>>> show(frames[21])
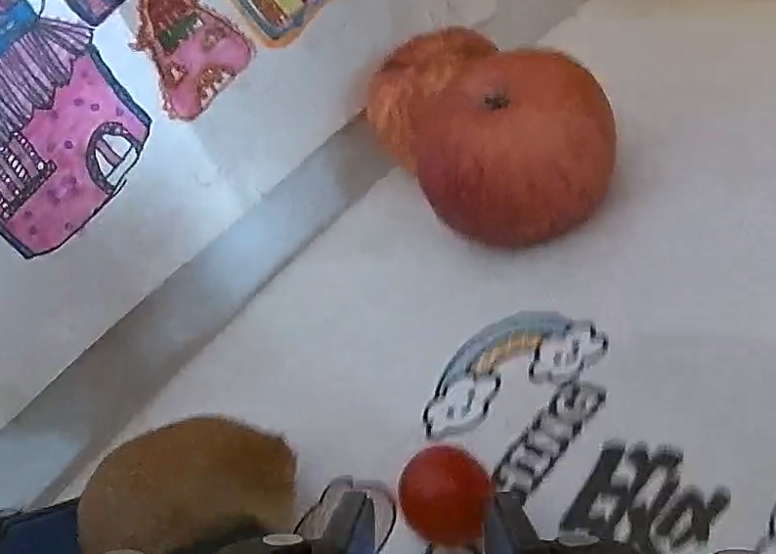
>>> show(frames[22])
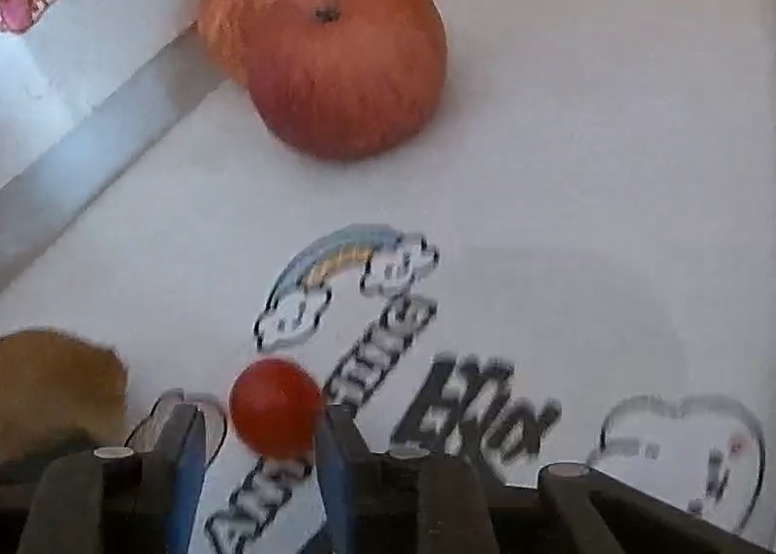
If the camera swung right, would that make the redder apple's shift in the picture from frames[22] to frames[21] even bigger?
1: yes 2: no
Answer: 2
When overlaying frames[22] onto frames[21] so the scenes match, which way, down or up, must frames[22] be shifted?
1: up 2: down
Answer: 2
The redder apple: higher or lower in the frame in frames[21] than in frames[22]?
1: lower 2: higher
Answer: 1
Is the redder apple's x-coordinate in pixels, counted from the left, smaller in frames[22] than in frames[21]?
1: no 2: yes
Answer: 2
